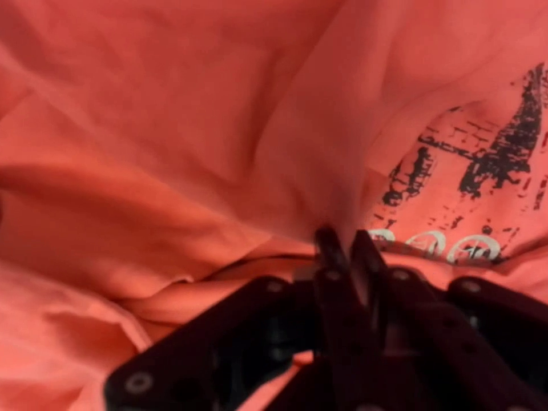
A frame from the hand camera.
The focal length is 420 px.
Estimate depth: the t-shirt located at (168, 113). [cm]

17.0 centimetres

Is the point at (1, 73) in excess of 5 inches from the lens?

yep

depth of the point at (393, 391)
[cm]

7.6 centimetres

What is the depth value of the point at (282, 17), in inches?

6.3 inches

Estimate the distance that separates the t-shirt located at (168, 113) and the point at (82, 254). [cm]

6.8 centimetres

